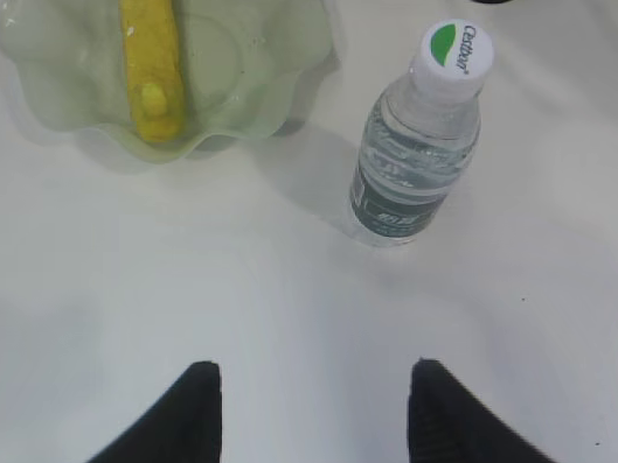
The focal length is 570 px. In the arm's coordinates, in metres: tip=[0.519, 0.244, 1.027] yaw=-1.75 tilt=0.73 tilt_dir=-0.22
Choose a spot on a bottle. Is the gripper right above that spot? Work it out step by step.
Bottle: pixel (412, 154)
Spot straight below the gripper: (293, 446)
Offset right in the picture ≈ 0.054 m
Offset up in the picture ≈ 0.133 m
Picture right, in the arm's axes = (cos(yaw), sin(yaw)) = (cos(-1.75), sin(-1.75)) = (-0.178, -0.984)
Picture up, in the arm's axes = (-sin(yaw), cos(yaw)) = (0.984, -0.178)
Move = offset right × picture right + offset up × picture up = 0.054 × (-0.178, -0.984) + 0.133 × (0.984, -0.178) = (0.121, -0.077) m
New position = tip + move = (0.519, 0.244) + (0.121, -0.077) = (0.640, 0.167) m
Length of the move = √(0.121² + (-0.077)²) = 0.143 m
Lined up (within 0.02 m)? 0.143 ≥ 0.02, so no
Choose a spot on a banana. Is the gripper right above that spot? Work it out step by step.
Banana: pixel (151, 50)
Spot straight below the gripper: (293, 446)
Offset right in the picture ≈ -0.103 m
Offset up in the picture ≈ 0.256 m
Picture right, in the arm's axes = (cos(yaw), sin(yaw)) = (cos(-1.75), sin(-1.75)) = (-0.178, -0.984)
Picture up, in the arm's axes = (-sin(yaw), cos(yaw)) = (0.984, -0.178)
Move = offset right × picture right + offset up × picture up = -0.103 × (-0.178, -0.984) + 0.256 × (0.984, -0.178) = (0.270, 0.056) m
New position = tip + move = (0.519, 0.244) + (0.270, 0.056) = (0.789, 0.300) m
Length of the move = √(0.270² + 0.056²) = 0.276 m
Lined up (within 0.02 m)? 0.276 ≥ 0.02, so no
